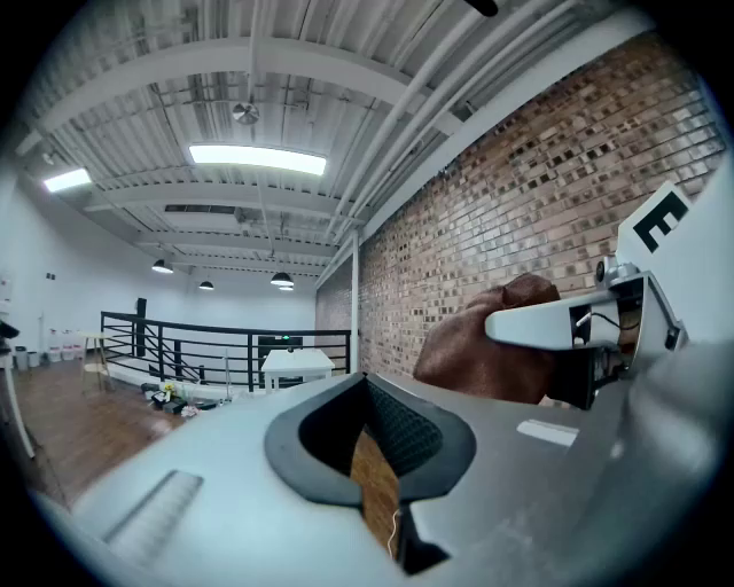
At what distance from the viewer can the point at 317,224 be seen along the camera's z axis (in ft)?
10.301

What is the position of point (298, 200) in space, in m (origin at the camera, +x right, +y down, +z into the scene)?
(-0.981, -1.302, 2.281)

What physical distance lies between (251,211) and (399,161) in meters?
2.619

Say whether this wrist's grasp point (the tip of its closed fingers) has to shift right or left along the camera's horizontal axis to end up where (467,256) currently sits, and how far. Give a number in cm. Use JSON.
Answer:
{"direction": "right", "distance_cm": 65.7}

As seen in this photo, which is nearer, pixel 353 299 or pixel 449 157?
pixel 449 157

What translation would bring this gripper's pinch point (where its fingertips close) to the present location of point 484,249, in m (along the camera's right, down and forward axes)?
(0.711, -0.294, 0.809)

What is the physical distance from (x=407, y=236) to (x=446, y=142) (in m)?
0.945

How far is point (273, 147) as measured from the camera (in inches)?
39.50

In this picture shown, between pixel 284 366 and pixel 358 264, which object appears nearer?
pixel 284 366

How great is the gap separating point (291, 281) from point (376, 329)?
239.3 cm

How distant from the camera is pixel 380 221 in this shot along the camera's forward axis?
2.243m

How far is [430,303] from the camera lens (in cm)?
132.7

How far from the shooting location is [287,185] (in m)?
2.150

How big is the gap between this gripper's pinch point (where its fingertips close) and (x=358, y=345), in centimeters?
267.4

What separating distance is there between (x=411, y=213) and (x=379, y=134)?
784 mm

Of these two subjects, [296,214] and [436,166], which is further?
[296,214]

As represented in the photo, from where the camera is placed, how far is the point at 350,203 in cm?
260.7

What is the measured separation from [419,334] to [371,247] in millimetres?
1496

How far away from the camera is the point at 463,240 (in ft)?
3.488

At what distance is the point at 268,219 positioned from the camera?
2755 mm

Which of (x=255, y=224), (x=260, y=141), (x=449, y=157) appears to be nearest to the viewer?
(x=449, y=157)

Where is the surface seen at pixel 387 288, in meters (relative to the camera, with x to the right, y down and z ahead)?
(0.245, -0.007, 1.993)

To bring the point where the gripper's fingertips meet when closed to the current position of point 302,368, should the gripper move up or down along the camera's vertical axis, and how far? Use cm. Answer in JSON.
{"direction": "down", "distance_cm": 59.6}

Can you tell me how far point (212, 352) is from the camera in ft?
16.960

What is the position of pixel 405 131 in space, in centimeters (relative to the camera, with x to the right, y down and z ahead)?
(31.6, -126.5, 108.4)

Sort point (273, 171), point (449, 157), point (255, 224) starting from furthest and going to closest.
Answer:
point (255, 224) → point (273, 171) → point (449, 157)

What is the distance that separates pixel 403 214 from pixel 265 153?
140.8 cm
